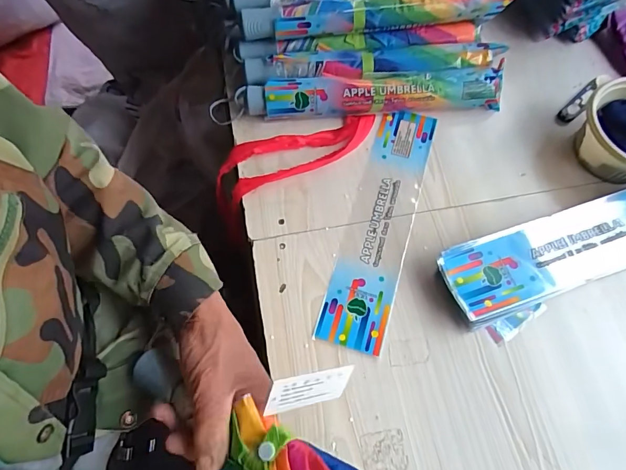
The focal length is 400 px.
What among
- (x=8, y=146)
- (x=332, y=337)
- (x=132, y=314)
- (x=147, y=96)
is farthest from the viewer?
(x=147, y=96)

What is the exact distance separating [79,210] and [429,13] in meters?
0.497

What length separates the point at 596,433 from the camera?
41.1 cm

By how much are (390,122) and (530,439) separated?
0.409 metres

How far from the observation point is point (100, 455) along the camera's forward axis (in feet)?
1.197

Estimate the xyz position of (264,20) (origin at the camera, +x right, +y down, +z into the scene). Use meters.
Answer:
(-0.065, -0.284, 0.529)

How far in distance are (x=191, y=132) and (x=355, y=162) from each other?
0.491m

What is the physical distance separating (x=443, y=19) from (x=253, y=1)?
26.2 cm

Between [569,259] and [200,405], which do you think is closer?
[200,405]

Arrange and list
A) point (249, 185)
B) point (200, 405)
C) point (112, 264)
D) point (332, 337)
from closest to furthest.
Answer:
point (200, 405), point (112, 264), point (332, 337), point (249, 185)

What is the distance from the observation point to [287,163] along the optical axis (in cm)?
52.1

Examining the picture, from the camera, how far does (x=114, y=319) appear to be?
0.397m

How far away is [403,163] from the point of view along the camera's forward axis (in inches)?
20.95

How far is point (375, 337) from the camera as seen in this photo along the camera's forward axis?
0.444 metres

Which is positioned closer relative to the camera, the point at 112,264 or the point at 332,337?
the point at 112,264

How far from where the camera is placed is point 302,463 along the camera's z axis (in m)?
0.277

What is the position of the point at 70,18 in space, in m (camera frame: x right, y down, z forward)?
(-0.530, -0.471, 0.869)

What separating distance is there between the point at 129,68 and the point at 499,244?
96.9cm

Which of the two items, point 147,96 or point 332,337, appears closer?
point 332,337

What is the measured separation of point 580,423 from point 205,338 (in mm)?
394

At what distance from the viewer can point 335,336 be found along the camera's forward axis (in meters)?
0.443

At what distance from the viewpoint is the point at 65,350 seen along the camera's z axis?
0.304m

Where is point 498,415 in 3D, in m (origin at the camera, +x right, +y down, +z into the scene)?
(0.195, 0.189, 0.420)
